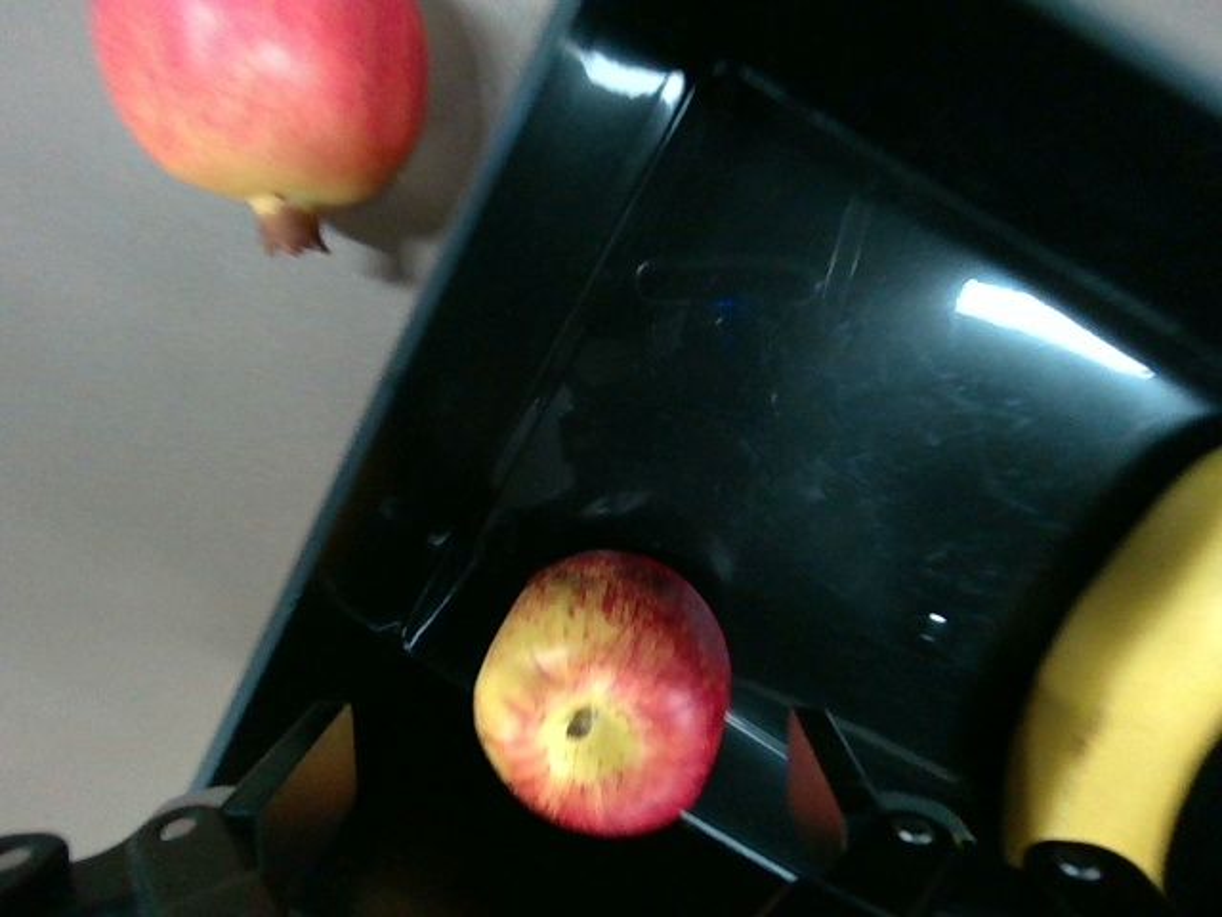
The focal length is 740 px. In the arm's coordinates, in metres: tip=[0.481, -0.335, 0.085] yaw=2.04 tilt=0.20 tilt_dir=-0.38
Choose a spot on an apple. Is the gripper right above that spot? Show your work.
Apple: at (604, 673)
Spot straight below the gripper: (589, 695)
Offset right in the image ≈ 0.004 m
Offset up in the image ≈ 0.006 m
Image right, in the arm's axes = (cos(yaw), sin(yaw)) = (cos(2.04), sin(2.04)) = (-0.452, 0.892)
Image up, in the arm's axes = (-sin(yaw), cos(yaw)) = (-0.892, -0.452)
Move = offset right × image right + offset up × image up = 0.004 × (-0.452, 0.892) + 0.006 × (-0.892, -0.452) = (-0.007, 0.001) m
New position = tip + move = (0.481, -0.335) + (-0.007, 0.001) = (0.474, -0.334) m
Length of the move = √((-0.007)² + 0.001²) = 0.007 m
Lined up (within 0.02 m)? 0.007 < 0.02, so yes
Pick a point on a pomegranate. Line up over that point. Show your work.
Pomegranate: at (281, 106)
Spot straight below the gripper: (589, 695)
Offset right in the image ≈ -0.067 m
Offset up in the image ≈ 0.142 m
Image right, in the arm's axes = (cos(yaw), sin(yaw)) = (cos(2.04), sin(2.04)) = (-0.452, 0.892)
Image up, in the arm's axes = (-sin(yaw), cos(yaw)) = (-0.892, -0.452)
Move = offset right × image right + offset up × image up = -0.067 × (-0.452, 0.892) + 0.142 × (-0.892, -0.452) = (-0.096, -0.124) m
New position = tip + move = (0.481, -0.335) + (-0.096, -0.124) = (0.385, -0.459) m
Length of the move = √((-0.096)² + (-0.124)²) = 0.157 m
Lined up before the move (within 0.02 m)? 0.157 ≥ 0.02, so no
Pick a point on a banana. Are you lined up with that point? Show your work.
Banana: at (1117, 734)
Spot straight below the gripper: (589, 695)
Offset right in the image ≈ 0.137 m
Offset up in the image ≈ -0.018 m
Image right, in the arm's axes = (cos(yaw), sin(yaw)) = (cos(2.04), sin(2.04)) = (-0.452, 0.892)
Image up, in the arm's axes = (-sin(yaw), cos(yaw)) = (-0.892, -0.452)
Move = offset right × image right + offset up × image up = 0.137 × (-0.452, 0.892) + (-0.018) × (-0.892, -0.452) = (-0.046, 0.130) m
New position = tip + move = (0.481, -0.335) + (-0.046, 0.130) = (0.435, -0.205) m
Length of the move = √((-0.046)² + 0.130²) = 0.138 m
Lined up (within 0.02 m)? 0.138 ≥ 0.02, so no
